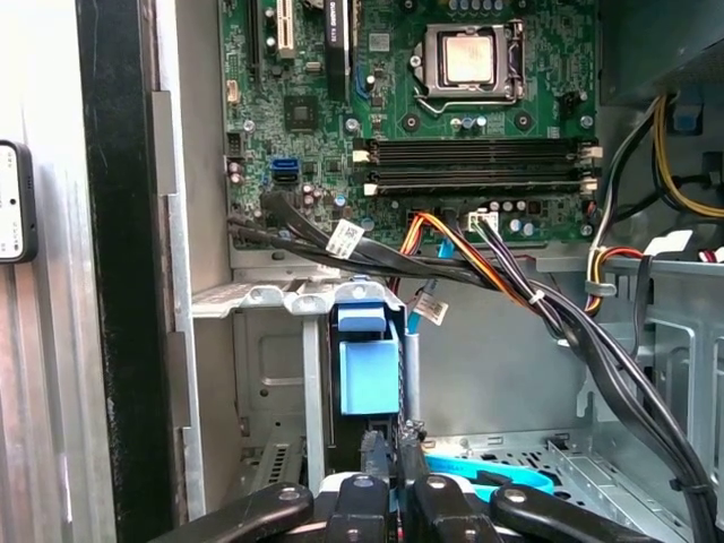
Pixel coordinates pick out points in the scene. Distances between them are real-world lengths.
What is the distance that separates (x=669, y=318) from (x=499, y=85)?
17.3 cm

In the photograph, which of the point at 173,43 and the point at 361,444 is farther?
the point at 361,444

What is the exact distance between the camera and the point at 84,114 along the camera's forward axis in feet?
0.432

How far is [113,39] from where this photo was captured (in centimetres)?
13.1

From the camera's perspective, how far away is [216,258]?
267mm

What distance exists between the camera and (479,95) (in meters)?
0.288

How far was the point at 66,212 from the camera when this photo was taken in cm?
30.1

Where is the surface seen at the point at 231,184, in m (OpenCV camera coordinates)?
(-0.084, -0.059, 0.286)

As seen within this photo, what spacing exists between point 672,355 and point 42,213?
43.7cm

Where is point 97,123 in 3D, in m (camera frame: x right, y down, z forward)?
(-0.079, -0.045, 0.132)

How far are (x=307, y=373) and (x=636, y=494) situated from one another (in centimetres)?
23.0

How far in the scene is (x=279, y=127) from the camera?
0.287 metres

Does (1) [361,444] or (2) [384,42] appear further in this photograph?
(2) [384,42]

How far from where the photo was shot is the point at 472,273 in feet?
0.823

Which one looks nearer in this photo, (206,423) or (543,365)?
(206,423)

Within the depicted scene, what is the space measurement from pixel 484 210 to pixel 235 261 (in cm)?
16.6

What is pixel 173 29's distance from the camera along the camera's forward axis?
0.138 meters

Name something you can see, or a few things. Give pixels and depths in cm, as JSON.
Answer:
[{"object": "drive cage", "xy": [284, 299], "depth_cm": 15.6}, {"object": "motherboard", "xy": [453, 126], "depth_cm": 29.3}]
